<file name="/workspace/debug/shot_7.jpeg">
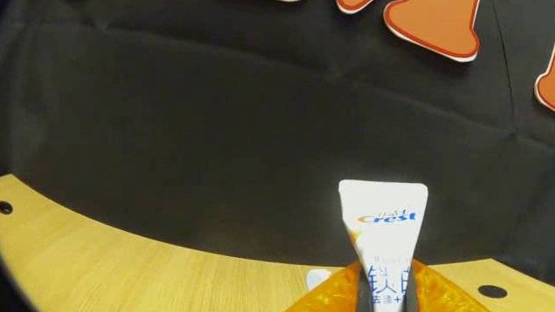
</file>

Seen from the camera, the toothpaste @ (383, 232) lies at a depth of 122 millimetres.
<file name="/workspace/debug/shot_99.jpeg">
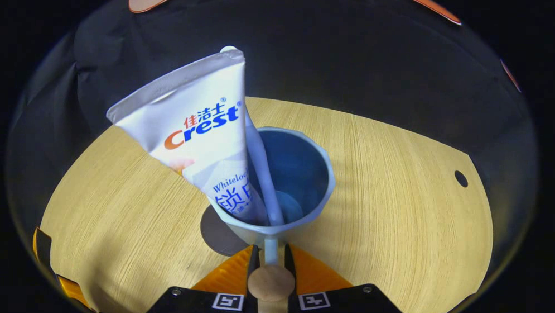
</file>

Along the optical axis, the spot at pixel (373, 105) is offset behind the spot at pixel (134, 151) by 85 millimetres.
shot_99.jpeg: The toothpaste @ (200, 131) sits 57 millimetres from the camera.
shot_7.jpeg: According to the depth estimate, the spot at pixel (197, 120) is 352 millimetres from the camera.
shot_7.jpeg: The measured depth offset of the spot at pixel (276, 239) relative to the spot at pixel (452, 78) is 88 millimetres.
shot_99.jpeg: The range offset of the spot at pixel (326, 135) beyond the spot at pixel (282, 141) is 148 millimetres.
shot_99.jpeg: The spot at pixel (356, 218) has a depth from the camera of 170 millimetres.
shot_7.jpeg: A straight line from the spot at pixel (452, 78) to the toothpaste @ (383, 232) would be 330 millimetres long.
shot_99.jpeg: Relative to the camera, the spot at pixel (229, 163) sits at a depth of 71 millimetres.
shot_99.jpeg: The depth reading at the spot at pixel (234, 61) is 48 millimetres.
